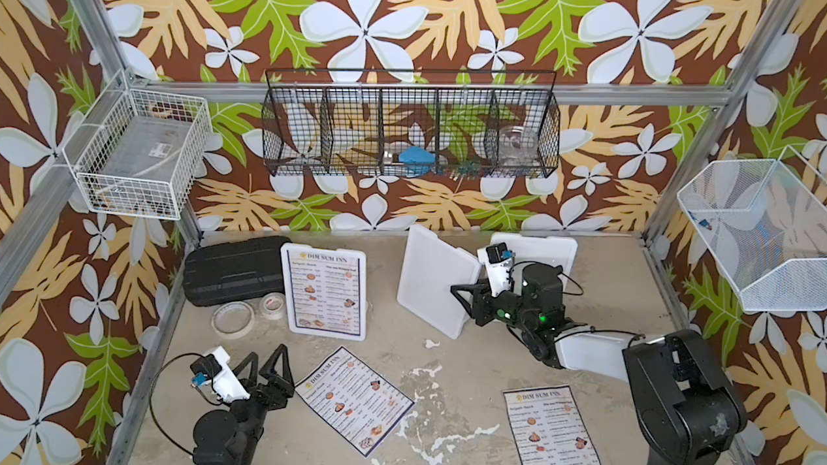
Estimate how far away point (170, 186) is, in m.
0.775
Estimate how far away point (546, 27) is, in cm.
86.6
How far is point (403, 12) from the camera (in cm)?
84.7
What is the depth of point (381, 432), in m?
0.907
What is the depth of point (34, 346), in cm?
71.9
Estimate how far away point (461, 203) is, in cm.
120.3
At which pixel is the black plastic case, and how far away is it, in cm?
(216, 273), 106.8 cm
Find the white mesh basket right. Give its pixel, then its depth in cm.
(780, 237), 84.1 cm
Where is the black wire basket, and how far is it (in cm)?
(328, 121), 98.5 cm
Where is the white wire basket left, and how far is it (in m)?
(138, 152), 0.863 m
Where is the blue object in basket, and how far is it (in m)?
(417, 160), 0.958 m
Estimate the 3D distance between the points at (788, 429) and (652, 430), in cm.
48.1
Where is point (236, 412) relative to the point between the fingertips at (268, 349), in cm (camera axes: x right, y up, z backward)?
-2.2, -8.2, 9.6
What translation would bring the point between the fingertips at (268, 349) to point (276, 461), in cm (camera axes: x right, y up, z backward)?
-0.2, -21.7, -6.5
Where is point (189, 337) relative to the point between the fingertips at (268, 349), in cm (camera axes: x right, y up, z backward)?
-23.4, -0.5, -22.4
